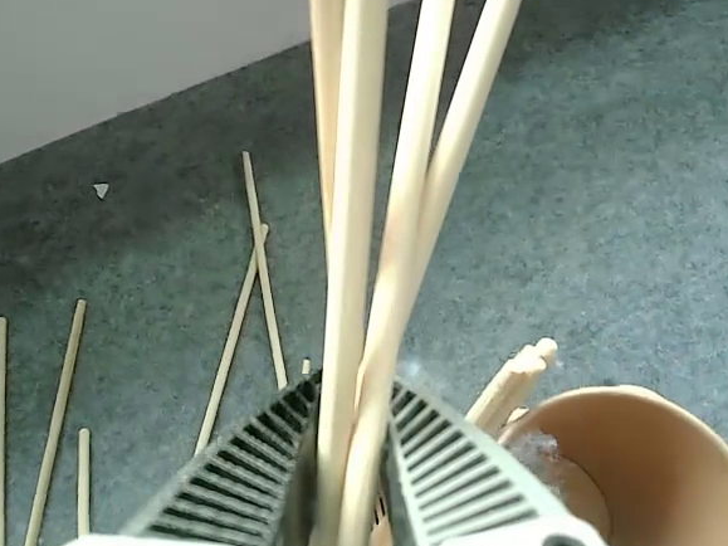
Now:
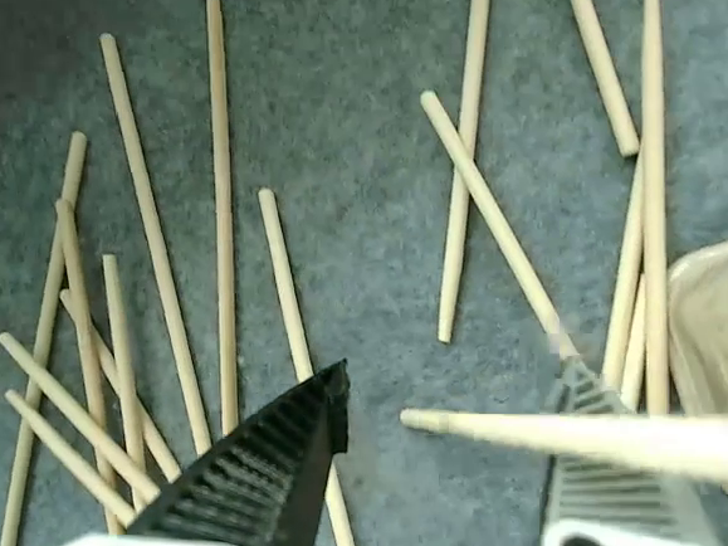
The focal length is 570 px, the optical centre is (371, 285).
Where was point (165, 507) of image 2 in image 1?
on the gripper
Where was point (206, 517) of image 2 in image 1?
on the gripper
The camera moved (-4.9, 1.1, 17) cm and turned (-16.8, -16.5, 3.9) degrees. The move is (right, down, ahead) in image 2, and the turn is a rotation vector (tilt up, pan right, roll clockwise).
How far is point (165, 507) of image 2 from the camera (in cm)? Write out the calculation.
Match in image 1: it moves with the camera, so can't triangulate
Depth by eye ≈ 8.8 cm
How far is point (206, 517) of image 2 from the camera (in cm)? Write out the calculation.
Match in image 1: it moves with the camera, so can't triangulate
Depth by eye ≈ 8.6 cm
